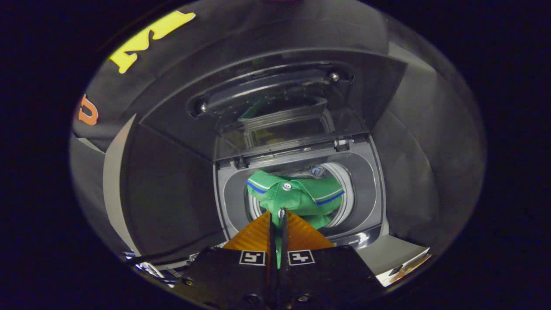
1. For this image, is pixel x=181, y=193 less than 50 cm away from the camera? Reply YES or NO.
YES
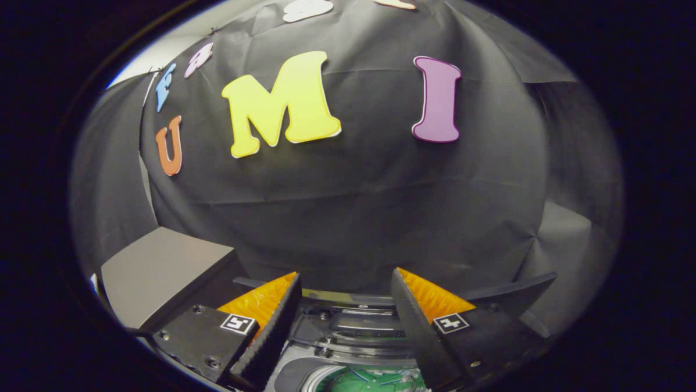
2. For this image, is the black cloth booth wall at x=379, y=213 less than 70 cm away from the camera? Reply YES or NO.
YES
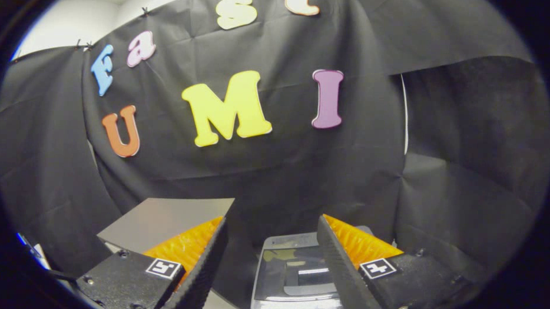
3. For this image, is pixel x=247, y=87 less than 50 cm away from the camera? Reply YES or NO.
NO
